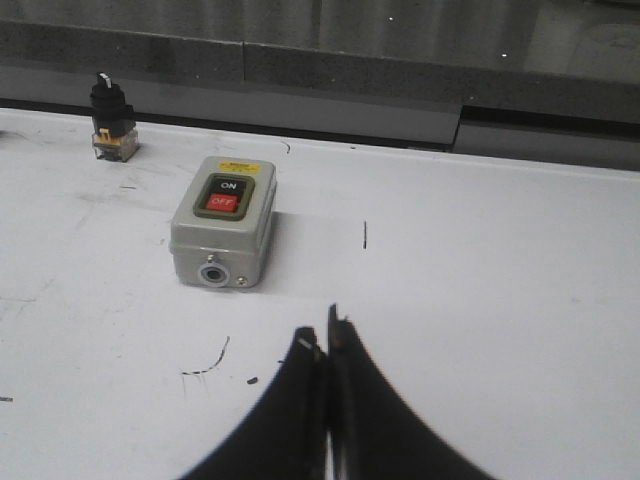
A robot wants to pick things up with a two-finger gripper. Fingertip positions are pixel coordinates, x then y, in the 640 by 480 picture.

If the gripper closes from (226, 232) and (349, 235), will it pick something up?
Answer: No

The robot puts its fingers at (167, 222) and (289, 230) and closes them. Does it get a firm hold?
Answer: Yes

